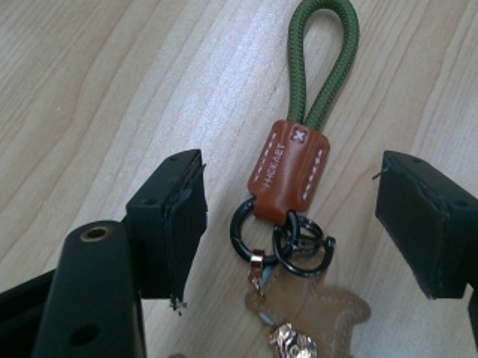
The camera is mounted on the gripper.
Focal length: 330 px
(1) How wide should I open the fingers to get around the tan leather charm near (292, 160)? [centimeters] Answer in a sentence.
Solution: The width across the tan leather charm near (292, 160) works out to 2.6 centimeters.
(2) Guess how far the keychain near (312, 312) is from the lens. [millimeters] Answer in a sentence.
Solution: The keychain near (312, 312) lies at roughly 129 millimeters from the camera.
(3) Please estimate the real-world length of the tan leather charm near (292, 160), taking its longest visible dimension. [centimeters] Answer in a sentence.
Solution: From one end to the other, the tan leather charm near (292, 160) is roughly 4.1 centimeters.
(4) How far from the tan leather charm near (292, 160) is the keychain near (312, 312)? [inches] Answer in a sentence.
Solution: The segment joining the keychain near (312, 312) and the tan leather charm near (292, 160) has a length of 2.4 inches.
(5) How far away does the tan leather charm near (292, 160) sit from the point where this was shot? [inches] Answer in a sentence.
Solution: The camera sees the tan leather charm near (292, 160) at a depth of 5.1 inches.
